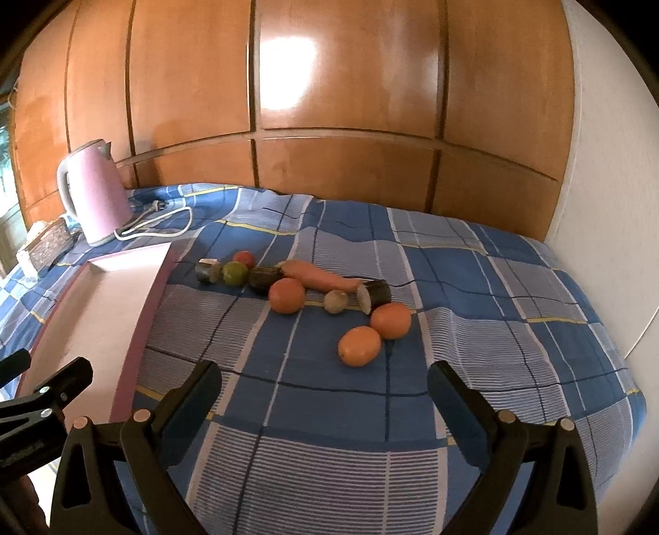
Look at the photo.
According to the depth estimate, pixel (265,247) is 38cm from the camera.
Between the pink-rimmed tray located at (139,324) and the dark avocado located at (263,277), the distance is 15cm.
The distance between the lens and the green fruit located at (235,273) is 29cm.
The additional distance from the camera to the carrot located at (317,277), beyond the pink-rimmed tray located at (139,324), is 9cm.
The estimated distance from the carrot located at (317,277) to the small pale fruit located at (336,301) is 5cm.
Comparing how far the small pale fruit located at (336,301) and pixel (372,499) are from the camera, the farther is the small pale fruit located at (336,301).
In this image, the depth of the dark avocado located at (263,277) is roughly 29cm.
